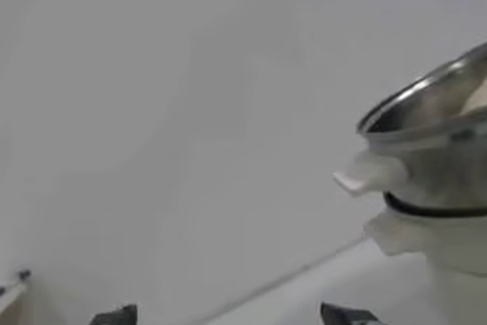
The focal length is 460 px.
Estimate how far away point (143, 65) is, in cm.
70.0
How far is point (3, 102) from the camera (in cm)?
71.1
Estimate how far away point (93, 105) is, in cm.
71.1
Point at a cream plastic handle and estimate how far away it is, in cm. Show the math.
Location: (374, 173)
Opposite edges: (335, 178), (404, 166)
Span in the image = sqrt((404 - 335)^2 + (178 - 166)^2) = 70 px
Real span: about 6.0 cm
Distance from the camera = focal length * real span / span in the image = 460 * 6.0 / 70 = 39.4 cm
